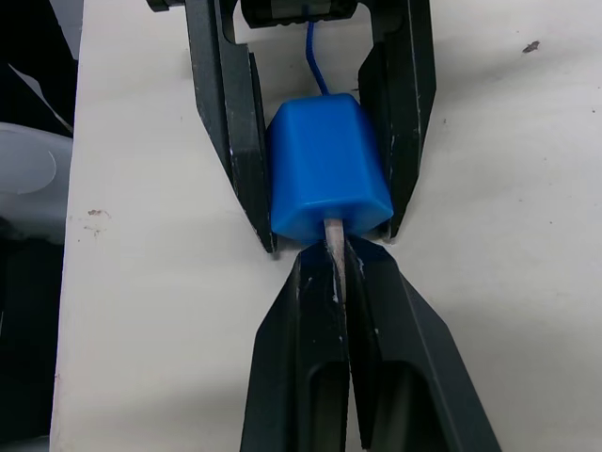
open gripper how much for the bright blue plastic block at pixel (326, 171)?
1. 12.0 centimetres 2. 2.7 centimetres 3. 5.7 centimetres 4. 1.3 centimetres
2
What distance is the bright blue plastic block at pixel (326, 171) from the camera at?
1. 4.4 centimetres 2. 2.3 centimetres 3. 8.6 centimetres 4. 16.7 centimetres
3
